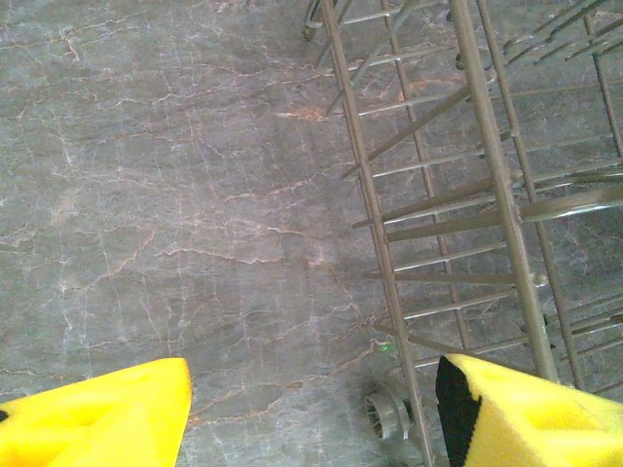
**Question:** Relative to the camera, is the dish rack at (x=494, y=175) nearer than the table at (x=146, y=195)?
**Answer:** yes

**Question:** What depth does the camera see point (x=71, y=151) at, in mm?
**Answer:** 227 mm

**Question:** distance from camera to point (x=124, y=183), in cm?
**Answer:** 23.2 cm

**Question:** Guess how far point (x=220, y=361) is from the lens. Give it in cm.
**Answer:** 23.4 cm

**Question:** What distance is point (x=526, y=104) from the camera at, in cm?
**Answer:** 31.2 cm

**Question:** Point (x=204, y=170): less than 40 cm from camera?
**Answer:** yes

